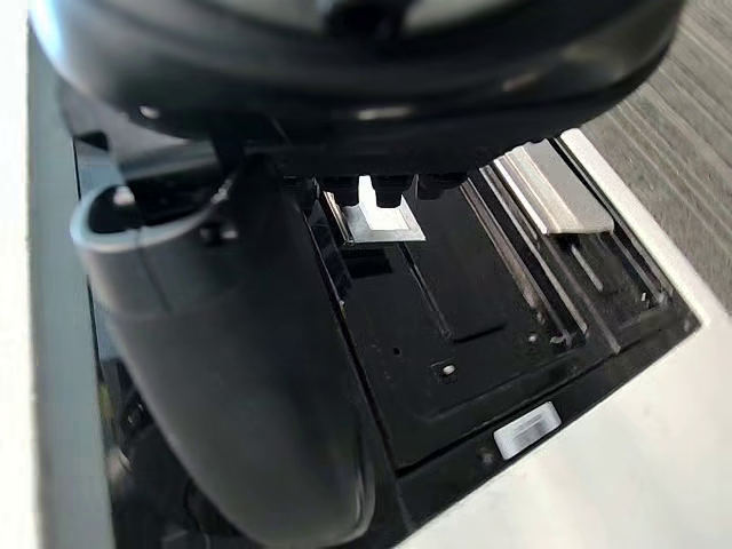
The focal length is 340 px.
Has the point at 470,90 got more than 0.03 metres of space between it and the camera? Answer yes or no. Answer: yes
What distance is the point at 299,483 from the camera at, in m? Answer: 0.067 metres
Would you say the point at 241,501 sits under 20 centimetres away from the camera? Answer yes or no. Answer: yes
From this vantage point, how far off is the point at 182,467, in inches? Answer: 3.8 inches
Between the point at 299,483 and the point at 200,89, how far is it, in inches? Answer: 2.7 inches
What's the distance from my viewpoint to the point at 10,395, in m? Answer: 0.088 metres
